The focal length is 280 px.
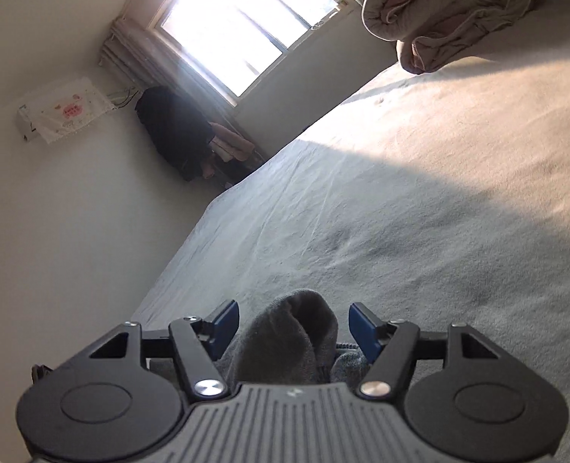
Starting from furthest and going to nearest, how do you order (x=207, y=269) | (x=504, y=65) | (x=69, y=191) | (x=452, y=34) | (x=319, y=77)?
(x=319, y=77) > (x=69, y=191) > (x=207, y=269) > (x=452, y=34) > (x=504, y=65)

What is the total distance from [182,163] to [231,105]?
2.298ft

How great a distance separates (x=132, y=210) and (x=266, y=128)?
1.352m

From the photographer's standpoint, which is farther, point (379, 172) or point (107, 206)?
point (107, 206)

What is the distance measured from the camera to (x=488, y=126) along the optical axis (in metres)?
0.240

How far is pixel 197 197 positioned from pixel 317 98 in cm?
139.2

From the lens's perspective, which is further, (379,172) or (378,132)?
(378,132)

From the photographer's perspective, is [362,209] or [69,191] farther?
[69,191]

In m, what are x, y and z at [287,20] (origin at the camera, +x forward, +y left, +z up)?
(1.893, 0.000, 1.784)

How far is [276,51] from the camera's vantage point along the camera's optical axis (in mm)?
2096

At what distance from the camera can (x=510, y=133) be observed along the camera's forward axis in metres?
0.202

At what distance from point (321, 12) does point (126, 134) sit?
6.510 ft

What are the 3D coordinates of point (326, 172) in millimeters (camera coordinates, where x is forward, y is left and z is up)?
(566, -84, 120)

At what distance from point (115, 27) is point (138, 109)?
0.977 m

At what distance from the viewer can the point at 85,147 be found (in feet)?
5.872

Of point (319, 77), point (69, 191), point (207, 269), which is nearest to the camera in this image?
point (207, 269)

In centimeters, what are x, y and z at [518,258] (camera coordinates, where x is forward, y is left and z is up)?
(13.2, -14.6, -1.6)

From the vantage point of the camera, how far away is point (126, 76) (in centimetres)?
221.4

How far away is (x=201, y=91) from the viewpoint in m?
2.311

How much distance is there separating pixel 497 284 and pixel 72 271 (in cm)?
202.5

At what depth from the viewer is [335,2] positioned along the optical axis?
1.680m

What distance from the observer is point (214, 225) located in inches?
46.17

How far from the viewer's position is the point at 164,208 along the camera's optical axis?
223.8 centimetres
